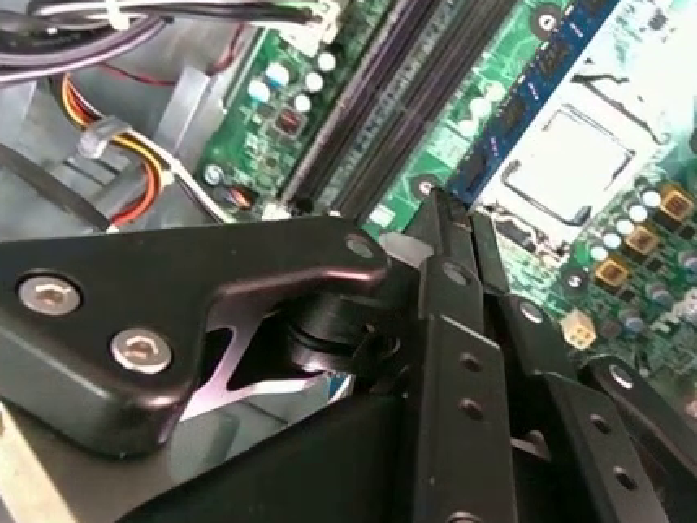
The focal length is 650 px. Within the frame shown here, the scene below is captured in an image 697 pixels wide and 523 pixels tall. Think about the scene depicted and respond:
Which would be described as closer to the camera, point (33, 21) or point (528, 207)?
point (33, 21)

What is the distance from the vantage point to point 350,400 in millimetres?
89

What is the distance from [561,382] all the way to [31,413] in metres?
0.07

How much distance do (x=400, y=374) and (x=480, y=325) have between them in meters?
0.02

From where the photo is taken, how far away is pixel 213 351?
0.331ft

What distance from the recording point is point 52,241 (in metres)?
0.09

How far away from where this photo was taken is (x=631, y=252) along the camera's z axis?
0.833 feet

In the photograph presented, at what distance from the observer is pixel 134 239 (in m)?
0.09

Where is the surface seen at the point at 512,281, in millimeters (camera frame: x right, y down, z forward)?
(70, 9, 270)

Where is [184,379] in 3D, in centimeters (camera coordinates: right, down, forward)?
(-1.9, 1.4, 7.6)

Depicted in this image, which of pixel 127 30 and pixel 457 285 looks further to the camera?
pixel 127 30

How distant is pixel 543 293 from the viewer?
271 millimetres

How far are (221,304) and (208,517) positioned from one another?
1.40 inches

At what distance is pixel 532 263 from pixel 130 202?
0.521 feet

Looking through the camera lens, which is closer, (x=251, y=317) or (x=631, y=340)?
(x=251, y=317)

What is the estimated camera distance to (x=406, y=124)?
0.24 m

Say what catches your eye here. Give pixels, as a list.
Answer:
- long blue-black ram stick (575, 62)

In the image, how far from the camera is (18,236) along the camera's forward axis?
0.636 ft
